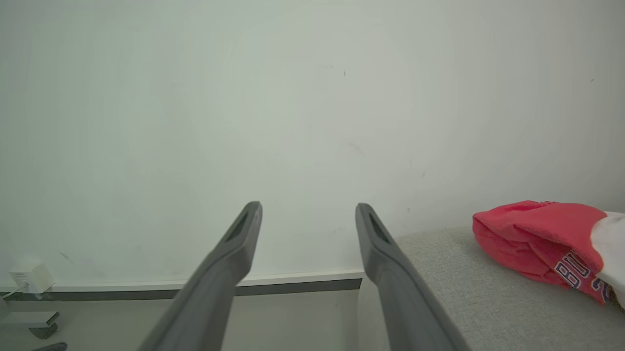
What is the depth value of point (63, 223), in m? 0.662 m
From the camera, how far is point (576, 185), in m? 0.576 m
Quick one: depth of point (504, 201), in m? 0.599 m
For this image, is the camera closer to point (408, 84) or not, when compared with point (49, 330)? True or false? true
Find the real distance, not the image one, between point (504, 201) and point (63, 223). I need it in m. 1.216 m
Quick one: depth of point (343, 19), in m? 0.461 m
